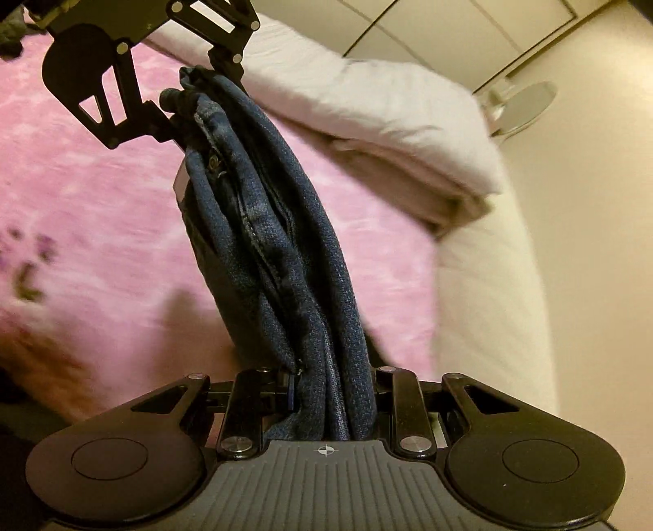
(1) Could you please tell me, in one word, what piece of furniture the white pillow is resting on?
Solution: Bed
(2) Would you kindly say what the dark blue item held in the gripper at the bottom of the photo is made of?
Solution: Denim fabric
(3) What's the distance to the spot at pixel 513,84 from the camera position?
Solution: 1.337 meters.
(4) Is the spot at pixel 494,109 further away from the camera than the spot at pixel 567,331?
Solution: Yes.
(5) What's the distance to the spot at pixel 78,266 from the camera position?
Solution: 0.350 meters.
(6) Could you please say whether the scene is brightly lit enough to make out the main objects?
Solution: Yes, it's well lit
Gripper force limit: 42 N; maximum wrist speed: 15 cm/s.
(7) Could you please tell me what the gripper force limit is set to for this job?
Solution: 42 N
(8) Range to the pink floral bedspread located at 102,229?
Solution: 0.396 meters.
